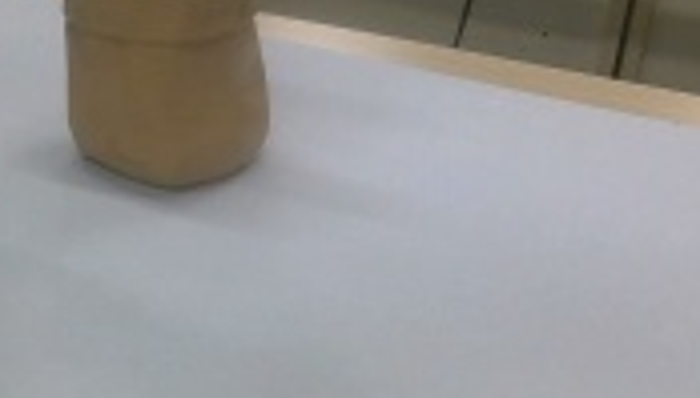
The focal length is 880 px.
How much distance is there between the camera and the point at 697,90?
1.510 metres

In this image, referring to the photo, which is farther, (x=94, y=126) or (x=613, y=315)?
(x=94, y=126)

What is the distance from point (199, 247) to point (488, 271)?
0.099 meters

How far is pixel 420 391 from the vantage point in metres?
0.250

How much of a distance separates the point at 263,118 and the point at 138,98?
5.5cm

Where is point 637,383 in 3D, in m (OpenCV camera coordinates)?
(0.079, 0.052, 0.262)

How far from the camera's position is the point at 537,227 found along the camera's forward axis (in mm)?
337

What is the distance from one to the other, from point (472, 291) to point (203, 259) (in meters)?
0.090

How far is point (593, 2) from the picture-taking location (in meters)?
1.490

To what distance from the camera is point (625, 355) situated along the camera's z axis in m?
0.274

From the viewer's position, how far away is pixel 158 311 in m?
0.269

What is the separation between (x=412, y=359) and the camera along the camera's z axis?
0.861ft

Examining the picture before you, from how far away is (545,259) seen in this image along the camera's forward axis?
31.7 centimetres

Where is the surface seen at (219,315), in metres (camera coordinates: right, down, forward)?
(-0.041, 0.036, 0.271)

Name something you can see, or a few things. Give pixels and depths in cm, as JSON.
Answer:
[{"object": "cup", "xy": [166, 66], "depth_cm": 31.5}]

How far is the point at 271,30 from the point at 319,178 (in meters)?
0.248

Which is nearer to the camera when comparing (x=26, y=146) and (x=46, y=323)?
(x=46, y=323)

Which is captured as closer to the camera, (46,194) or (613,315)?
(613,315)
